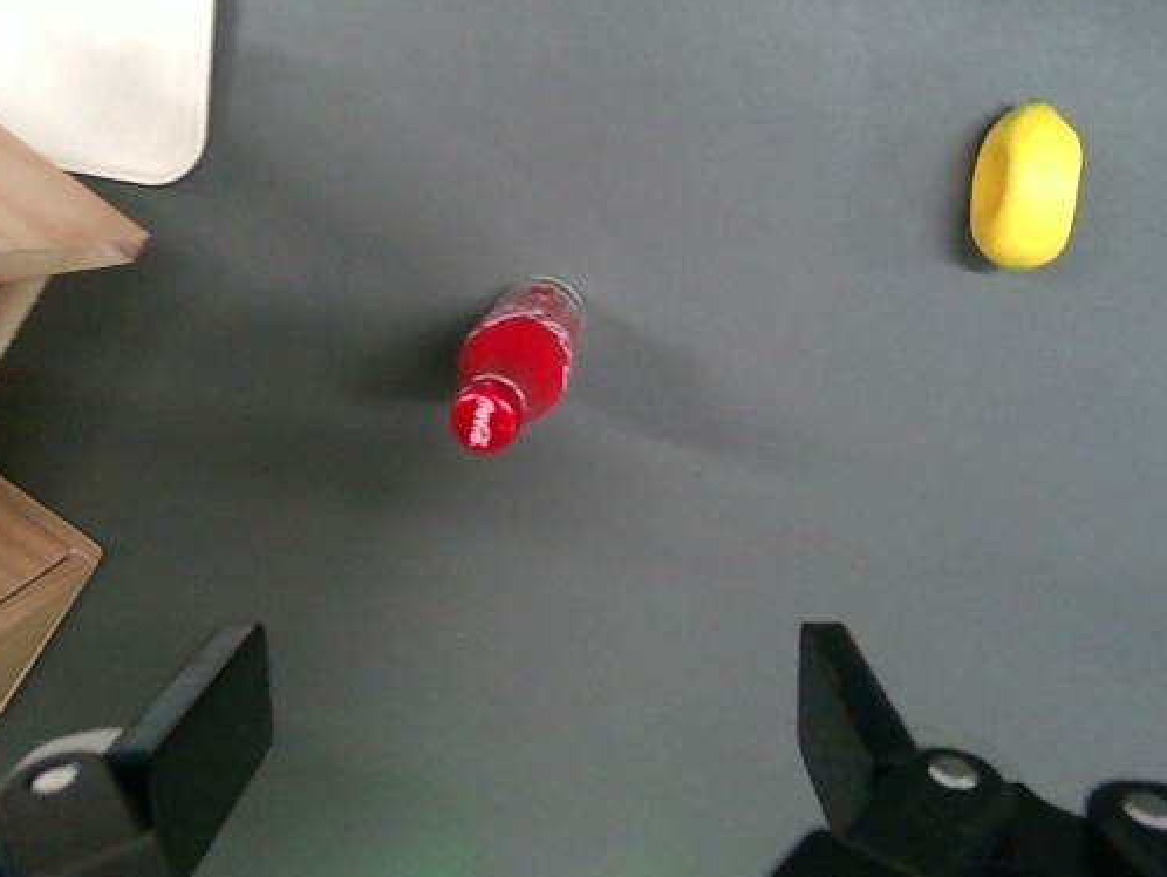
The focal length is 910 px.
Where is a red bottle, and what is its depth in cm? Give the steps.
Position in the image: (519, 348)
Endpoints: (461, 351), (568, 379)
Size in the image = sqrt((568 - 461)^2 + (379 - 351)^2) = 111 px
Physical size ≈ 5.1 cm
Distance = focal length * physical size / size in the image = 910 * 5.1 / 111 = 41.8 cm
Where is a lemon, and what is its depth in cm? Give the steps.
Position in the image: (1025, 188)
Endpoints: (1013, 268), (1037, 104)
Size in the image = sqrt((1037 - 1013)^2 + (268 - 104)^2) = 166 px
Physical size ≈ 8.7 cm
Distance = focal length * physical size / size in the image = 910 * 8.7 / 166 = 47.7 cm
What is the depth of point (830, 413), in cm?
54.0
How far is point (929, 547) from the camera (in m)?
0.554
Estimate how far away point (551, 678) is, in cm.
59.6
